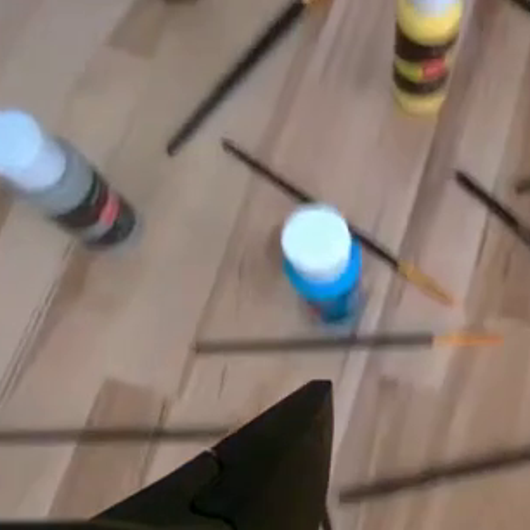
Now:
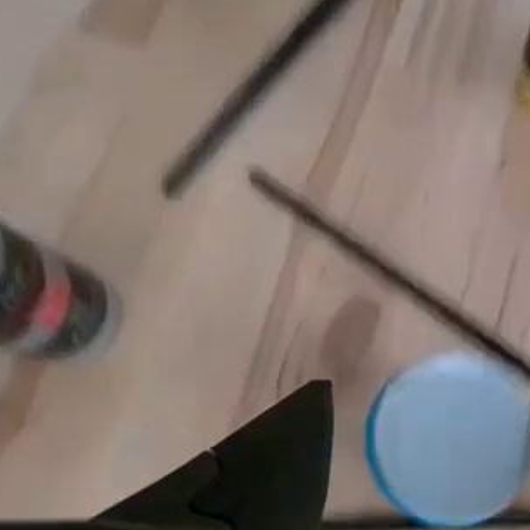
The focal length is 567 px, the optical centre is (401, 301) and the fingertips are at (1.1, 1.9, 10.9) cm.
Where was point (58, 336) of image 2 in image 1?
[109, 232]
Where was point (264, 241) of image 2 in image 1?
[231, 183]
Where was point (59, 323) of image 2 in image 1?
[112, 222]
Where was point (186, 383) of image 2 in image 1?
[183, 268]
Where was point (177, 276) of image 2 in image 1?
[177, 203]
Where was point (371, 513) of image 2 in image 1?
[293, 339]
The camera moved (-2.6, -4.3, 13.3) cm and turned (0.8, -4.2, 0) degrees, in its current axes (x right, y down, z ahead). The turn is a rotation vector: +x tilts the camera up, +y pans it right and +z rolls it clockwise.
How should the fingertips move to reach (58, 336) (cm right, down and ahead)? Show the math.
Same point in image 1: (109, 232)
Lens distortion: small
Corrected for the turn = (109, 232) rotated by (-0.8, 4.2, 0) degrees = (160, 242)
Parallax in x = 160 - 58 = 102 px
Pixels from centre = 160 - 401 = -241 px
Depth = (focal length * move right - pixels from centre * move ahead) / parallax = (567 * (-2.6) - (-241) * 13.3) / 102 = (-1474.2 - (-3205.3)) / 102 = 1731.1 / 102 = 17.0 cm
Right of the camera: about -10.4 cm
Down from the camera: about 1.1 cm
Offset = (right, down, depth) - fingertips = (-10.4, 1.1, 17.0) - (1.1, 1.9, 10.9) = (-11.5, -0.8, 6.1) cm
If I closed now, would that point be between the fingertips? no
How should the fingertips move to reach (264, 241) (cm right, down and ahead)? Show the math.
Same point in image 1: (231, 183)
Lens distortion: small
Corrected for the turn = (231, 183) rotated by (-0.8, 4.2, 0) degrees = (276, 193)
Parallax in y = 193 - 241 = -48 px
Pixels from centre = 193 - 301 = -108 px
Depth = (focal length * move down - pixels from centre * move ahead) / parallax = (567 * (-4.3) - (-108) * 13.3) / (-48) = (-2438.1 - (-1436.4)) / (-48) = -1001.7 / (-48) = 20.9 cm
Right of the camera = (x - centre x) * depth / focal length = (264 - 401) * 20.9 / 567 = -5.0 cm
Down from the camera = (y - centre y) * depth / focal length = (241 - 301) * 20.9 / 567 = -2.2 cm
Offset = (right, down, depth) - fingertips = (-5.0, -2.2, 20.9) - (1.1, 1.9, 10.9) = (-6.1, -4.1, 10.0) cm
If I closed now, would that point be between the fingertips? no
